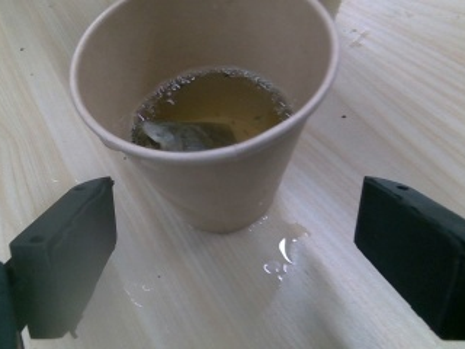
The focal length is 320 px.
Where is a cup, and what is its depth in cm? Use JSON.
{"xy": [153, 39], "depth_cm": 11.5}
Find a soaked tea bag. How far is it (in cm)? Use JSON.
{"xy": [172, 135], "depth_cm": 11.3}
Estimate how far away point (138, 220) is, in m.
0.153
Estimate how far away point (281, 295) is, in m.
0.129
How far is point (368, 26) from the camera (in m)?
0.199
